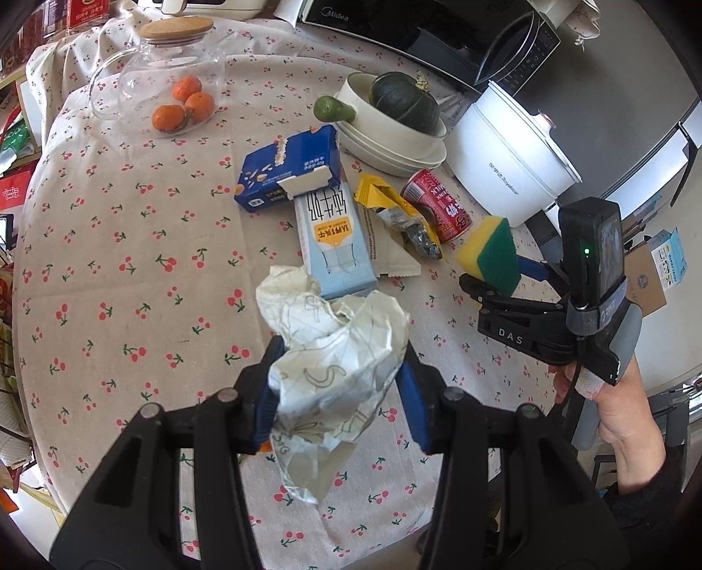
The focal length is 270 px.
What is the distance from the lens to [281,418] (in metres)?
0.086

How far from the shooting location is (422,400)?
0.074 m

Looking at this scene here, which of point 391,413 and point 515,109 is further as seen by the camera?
point 515,109

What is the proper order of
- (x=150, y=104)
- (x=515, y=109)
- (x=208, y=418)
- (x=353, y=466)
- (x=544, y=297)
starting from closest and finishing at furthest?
(x=208, y=418) → (x=353, y=466) → (x=150, y=104) → (x=515, y=109) → (x=544, y=297)

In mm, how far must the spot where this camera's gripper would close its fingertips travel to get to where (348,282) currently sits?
64

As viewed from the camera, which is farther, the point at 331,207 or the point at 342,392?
the point at 331,207

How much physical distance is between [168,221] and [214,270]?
0.212ft

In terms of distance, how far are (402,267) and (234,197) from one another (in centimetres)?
16.5

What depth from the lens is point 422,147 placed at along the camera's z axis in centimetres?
28.1

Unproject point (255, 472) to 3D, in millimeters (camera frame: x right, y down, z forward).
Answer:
(-58, 135, 143)

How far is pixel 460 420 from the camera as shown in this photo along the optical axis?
2.47 inches

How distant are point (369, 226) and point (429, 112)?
179 mm

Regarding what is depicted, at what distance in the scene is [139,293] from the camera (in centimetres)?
16.2

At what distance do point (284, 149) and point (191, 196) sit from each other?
94 millimetres

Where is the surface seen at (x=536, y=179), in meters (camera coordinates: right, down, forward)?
(0.295, -0.145, 0.304)

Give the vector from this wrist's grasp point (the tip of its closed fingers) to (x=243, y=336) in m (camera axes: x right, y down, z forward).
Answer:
(-0.070, 0.009, 0.054)

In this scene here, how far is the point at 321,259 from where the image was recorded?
0.639 ft

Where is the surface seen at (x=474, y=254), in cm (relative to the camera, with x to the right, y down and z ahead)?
(11.7, -1.8, 21.1)

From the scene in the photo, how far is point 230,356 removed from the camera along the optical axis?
0.174 metres

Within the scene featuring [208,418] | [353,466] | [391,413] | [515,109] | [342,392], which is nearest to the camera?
[208,418]

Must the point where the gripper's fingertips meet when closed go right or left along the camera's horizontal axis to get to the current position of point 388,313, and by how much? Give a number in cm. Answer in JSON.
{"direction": "right", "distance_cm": 1.9}

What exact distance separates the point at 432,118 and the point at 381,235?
186 mm

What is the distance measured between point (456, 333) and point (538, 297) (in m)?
0.251

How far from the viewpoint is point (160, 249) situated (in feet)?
0.599

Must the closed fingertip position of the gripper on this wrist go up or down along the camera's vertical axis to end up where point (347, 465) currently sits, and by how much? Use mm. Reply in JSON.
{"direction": "down", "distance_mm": 109}

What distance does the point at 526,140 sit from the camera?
0.909 feet

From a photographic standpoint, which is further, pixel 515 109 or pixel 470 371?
pixel 515 109
